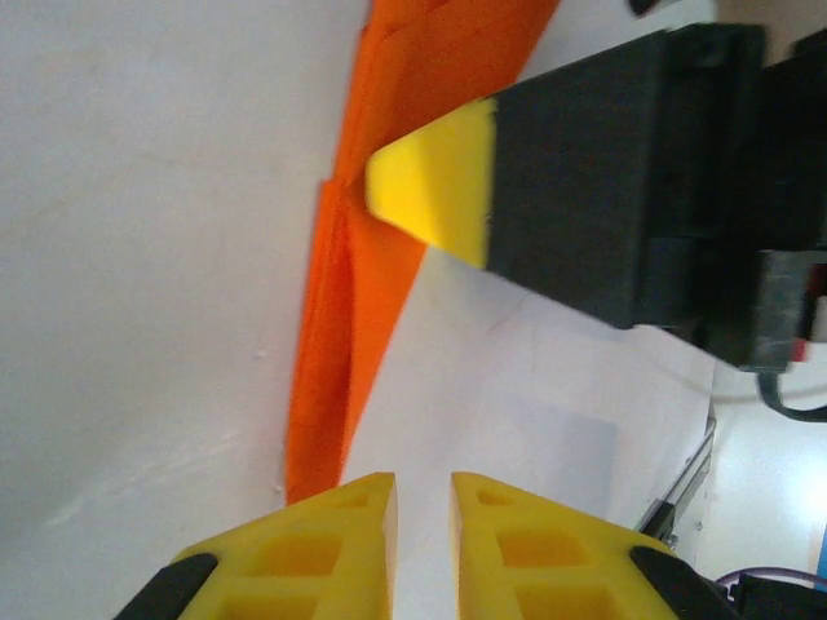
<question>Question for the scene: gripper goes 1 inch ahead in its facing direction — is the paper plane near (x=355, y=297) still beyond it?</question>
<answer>yes</answer>
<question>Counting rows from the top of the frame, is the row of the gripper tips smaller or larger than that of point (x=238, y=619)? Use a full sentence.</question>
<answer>The row number is smaller for the gripper tips.</answer>
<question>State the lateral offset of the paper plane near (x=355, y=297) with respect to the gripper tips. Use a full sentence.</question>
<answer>Measured left/right from the fingertips, the paper plane near (x=355, y=297) sits 1.7 centimetres left.</answer>
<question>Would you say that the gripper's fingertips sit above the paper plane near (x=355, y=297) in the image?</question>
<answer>No.</answer>
